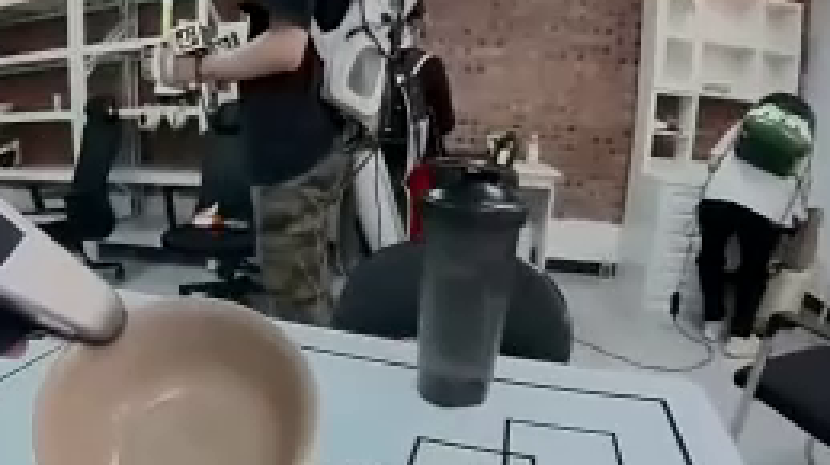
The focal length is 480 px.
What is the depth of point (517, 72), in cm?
298.3
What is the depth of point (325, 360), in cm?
49.8
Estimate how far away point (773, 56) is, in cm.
237.2
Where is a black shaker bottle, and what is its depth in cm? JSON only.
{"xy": [475, 213], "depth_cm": 36.5}
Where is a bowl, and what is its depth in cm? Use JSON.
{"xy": [200, 399], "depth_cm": 22.1}
